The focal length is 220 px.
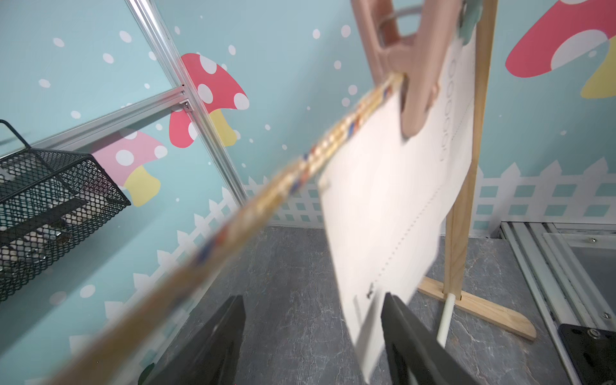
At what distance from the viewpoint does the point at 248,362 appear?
41.7cm

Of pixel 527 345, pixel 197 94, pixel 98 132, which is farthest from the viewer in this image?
pixel 197 94

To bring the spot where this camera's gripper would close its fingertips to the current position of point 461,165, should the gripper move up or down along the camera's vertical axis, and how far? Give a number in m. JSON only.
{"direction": "up", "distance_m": 0.069}

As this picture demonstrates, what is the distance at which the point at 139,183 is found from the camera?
0.484 meters

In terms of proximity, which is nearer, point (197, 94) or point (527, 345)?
point (527, 345)

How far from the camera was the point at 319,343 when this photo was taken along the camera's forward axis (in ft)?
1.353

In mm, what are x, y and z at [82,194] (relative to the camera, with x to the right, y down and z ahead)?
(-330, 10, 310)

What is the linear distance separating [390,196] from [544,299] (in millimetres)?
507

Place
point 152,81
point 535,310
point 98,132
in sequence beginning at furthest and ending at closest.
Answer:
point 152,81
point 98,132
point 535,310

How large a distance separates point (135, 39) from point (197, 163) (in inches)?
11.36

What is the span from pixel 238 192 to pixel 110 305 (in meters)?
0.388

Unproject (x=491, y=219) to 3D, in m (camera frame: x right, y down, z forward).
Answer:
(0.427, 0.073, 0.509)

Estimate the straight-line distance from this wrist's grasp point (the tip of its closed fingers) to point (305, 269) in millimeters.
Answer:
479

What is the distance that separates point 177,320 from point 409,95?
2.290 ft

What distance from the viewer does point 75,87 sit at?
396 millimetres

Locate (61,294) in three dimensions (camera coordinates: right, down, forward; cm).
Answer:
(-43.6, 17.5, 37.5)

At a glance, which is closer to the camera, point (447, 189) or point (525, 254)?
point (447, 189)

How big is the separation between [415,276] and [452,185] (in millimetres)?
88

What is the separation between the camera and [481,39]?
167mm

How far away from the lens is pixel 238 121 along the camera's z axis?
0.580 metres

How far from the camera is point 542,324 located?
34.6 cm

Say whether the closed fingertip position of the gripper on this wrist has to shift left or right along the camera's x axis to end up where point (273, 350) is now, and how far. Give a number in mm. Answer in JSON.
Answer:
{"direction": "left", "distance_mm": 74}

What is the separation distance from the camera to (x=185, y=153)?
1.914 ft

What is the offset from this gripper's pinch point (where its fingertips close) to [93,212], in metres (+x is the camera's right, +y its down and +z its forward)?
(-0.304, -0.017, 0.203)

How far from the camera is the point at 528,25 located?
0.315 m

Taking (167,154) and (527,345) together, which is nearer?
(527,345)

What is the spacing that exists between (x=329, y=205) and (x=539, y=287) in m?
0.554
